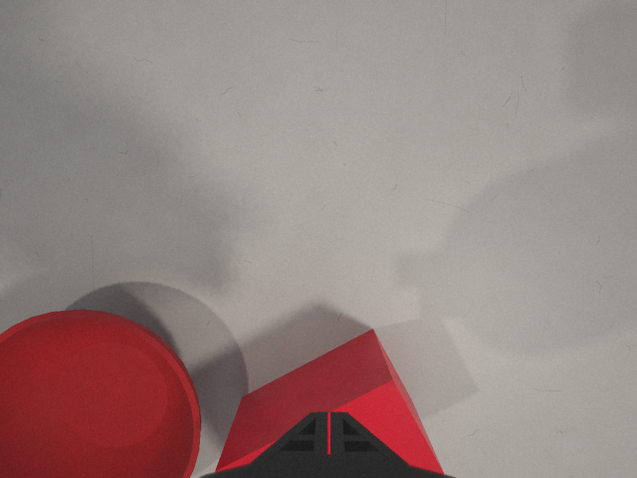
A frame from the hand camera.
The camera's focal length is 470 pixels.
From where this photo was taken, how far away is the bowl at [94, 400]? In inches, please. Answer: Maybe 9.2 in.
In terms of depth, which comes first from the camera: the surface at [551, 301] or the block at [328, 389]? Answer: The block at [328, 389], by the look of it.
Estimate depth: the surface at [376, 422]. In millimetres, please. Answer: That's 172 mm.
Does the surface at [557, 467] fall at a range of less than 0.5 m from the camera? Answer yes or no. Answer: yes
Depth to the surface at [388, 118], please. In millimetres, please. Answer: Close to 222 mm.
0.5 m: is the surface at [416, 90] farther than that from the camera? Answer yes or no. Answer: no
